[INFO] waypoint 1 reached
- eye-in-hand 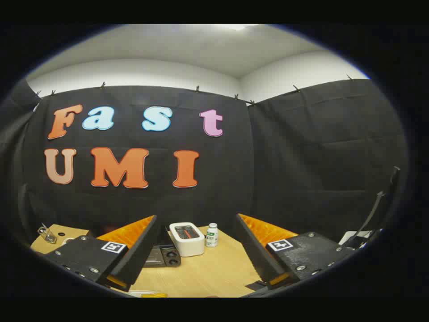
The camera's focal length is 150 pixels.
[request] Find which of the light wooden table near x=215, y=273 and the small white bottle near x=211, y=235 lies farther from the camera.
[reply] The small white bottle
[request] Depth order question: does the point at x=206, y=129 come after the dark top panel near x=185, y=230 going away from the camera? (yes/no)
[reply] Yes
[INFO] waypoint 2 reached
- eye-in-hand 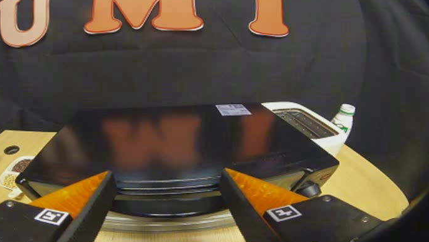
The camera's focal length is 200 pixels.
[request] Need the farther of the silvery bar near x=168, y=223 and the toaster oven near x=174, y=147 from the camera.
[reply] The silvery bar
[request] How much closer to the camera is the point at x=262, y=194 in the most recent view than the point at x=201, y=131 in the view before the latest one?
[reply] 0.958 metres
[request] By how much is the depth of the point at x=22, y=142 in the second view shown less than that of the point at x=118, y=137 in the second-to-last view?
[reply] 0.336 metres
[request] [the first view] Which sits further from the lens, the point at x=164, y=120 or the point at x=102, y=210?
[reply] The point at x=164, y=120
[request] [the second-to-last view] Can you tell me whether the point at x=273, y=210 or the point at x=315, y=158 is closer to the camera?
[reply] The point at x=315, y=158
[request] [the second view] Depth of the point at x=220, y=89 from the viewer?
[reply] 0.734 metres
